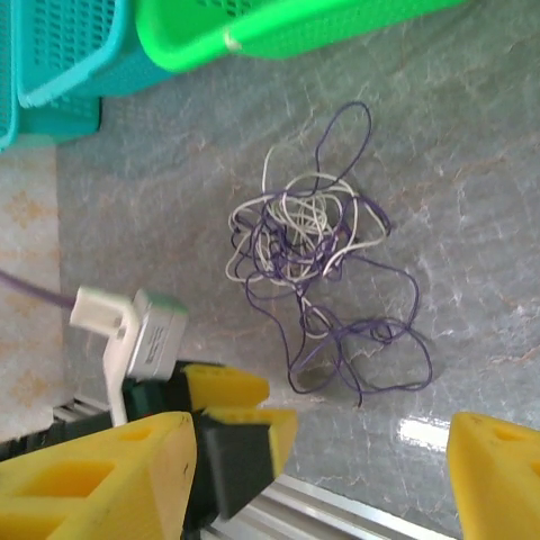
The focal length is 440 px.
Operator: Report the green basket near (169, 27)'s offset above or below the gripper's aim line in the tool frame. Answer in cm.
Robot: Up 8.9 cm
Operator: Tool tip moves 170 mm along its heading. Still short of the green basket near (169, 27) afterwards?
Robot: Yes
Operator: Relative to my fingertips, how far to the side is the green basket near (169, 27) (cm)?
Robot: Left 10.4 cm
